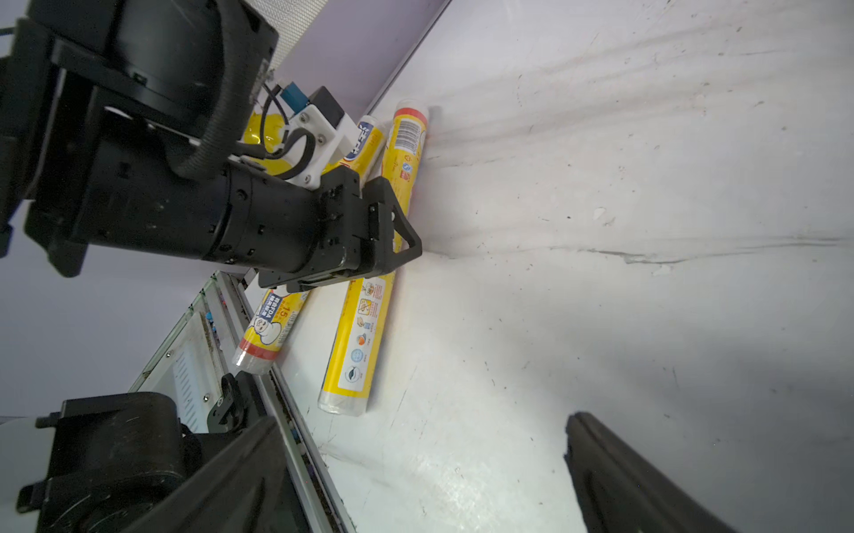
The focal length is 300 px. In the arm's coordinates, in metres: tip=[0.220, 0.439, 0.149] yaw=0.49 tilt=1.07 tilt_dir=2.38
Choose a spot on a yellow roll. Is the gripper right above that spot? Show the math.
Yellow roll: pixel (365, 323)
Spot straight below the gripper: (523, 440)
Error right in the picture ≈ -0.111 m
Error up in the picture ≈ 0.081 m
Picture right, in the arm's axes = (cos(yaw), sin(yaw)) = (cos(0.49), sin(0.49)) = (0.882, 0.471)
Picture up, in the arm's axes = (-sin(yaw), cos(yaw)) = (-0.471, 0.882)
Move = error right × picture right + error up × picture up = -0.111 × (0.882, 0.471) + 0.081 × (-0.471, 0.882) = (-0.136, 0.019) m
Goal = tip + move = (0.220, 0.439) + (-0.136, 0.019) = (0.084, 0.458) m
Distance to move = √((-0.136)² + 0.019²) = 0.137 m
Lined up (within 0.02 m)? 0.137 ≥ 0.02, so no
